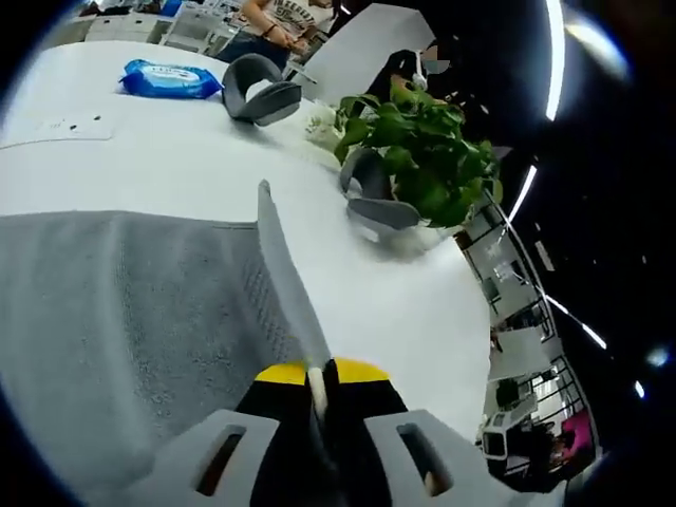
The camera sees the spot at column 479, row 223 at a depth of five hundred twenty centimetres.
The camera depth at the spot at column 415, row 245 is fifty-three centimetres.
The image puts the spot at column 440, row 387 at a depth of twenty-six centimetres.
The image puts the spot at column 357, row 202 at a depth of thirty-two centimetres.
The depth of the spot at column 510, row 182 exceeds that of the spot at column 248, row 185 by three hundred forty-one centimetres.
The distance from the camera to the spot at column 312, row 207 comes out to twenty-eight centimetres.
